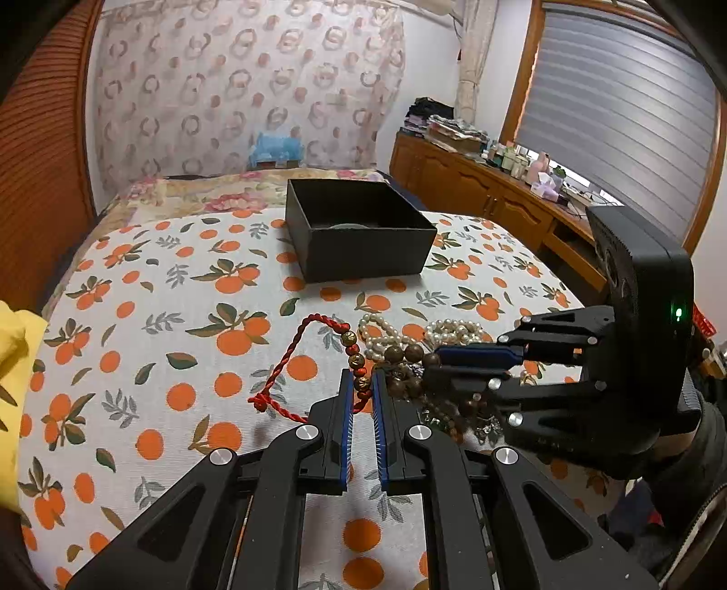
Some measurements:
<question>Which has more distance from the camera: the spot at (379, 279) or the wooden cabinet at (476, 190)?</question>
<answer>The wooden cabinet at (476, 190).</answer>
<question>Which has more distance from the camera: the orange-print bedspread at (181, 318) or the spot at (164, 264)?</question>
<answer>The spot at (164, 264).</answer>
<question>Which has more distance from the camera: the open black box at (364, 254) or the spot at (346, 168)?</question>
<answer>The spot at (346, 168).</answer>
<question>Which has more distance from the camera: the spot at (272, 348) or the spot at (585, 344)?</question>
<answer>The spot at (272, 348).</answer>
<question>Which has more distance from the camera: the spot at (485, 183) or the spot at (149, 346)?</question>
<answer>The spot at (485, 183).</answer>
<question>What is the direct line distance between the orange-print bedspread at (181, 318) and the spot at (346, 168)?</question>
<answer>217.6 cm.</answer>
